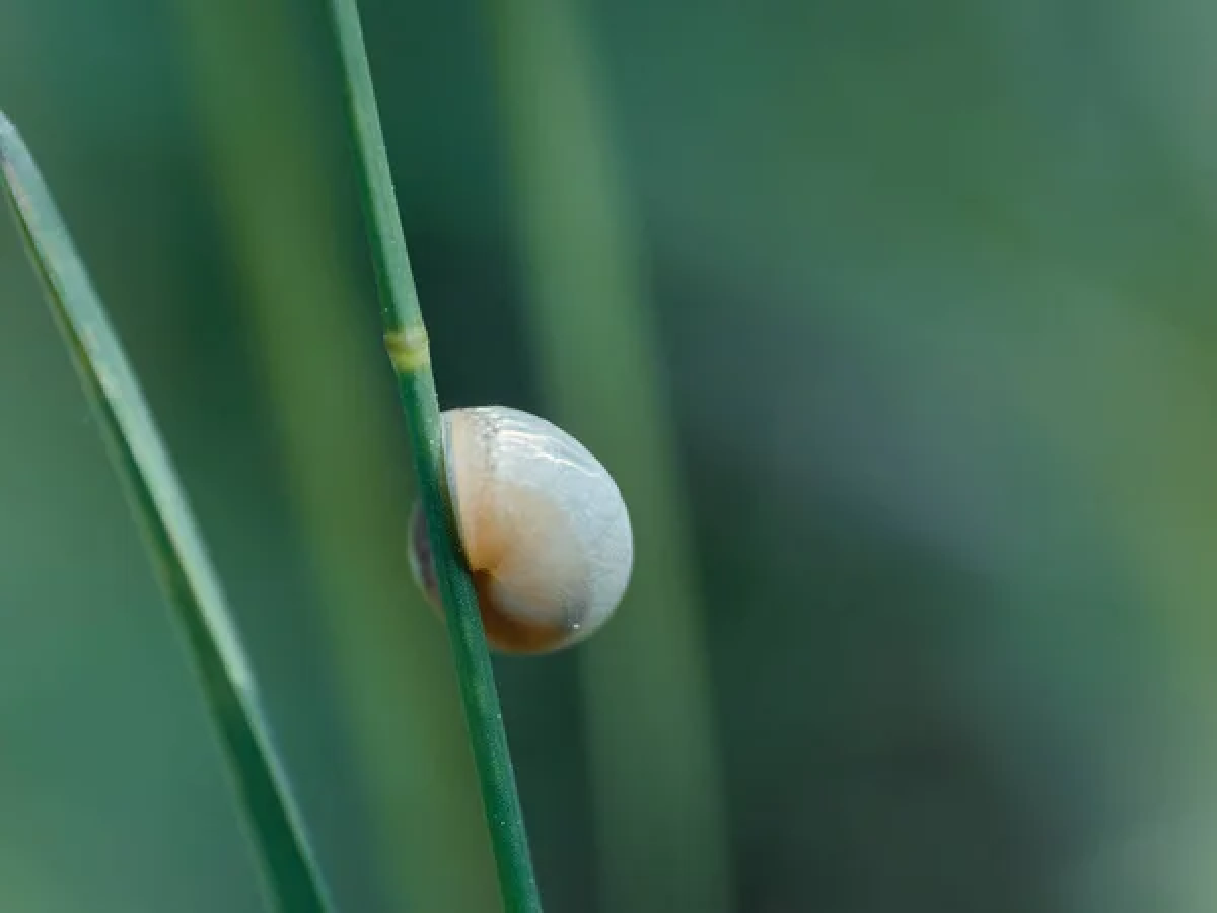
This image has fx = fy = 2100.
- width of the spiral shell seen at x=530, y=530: 1.3 centimeters
